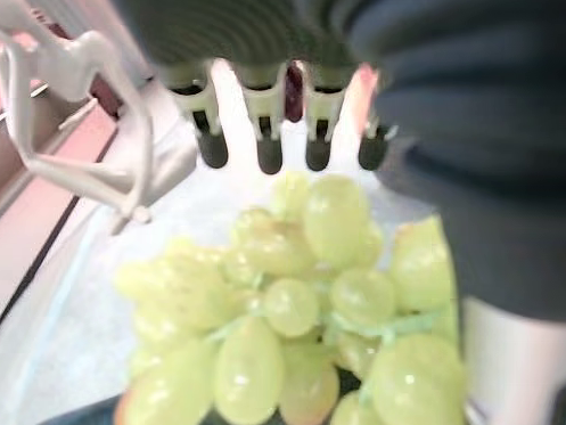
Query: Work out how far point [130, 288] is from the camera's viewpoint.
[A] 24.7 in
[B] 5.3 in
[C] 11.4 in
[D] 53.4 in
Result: B
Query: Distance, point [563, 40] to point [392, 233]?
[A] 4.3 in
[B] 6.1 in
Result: B
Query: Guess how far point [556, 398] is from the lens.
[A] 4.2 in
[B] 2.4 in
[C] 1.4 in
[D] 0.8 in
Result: B
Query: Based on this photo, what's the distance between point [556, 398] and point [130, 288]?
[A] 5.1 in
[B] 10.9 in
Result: A
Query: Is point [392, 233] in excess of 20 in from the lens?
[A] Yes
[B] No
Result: B
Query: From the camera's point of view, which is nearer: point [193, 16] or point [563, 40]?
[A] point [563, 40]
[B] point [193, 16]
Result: A
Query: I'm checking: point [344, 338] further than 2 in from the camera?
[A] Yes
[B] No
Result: A
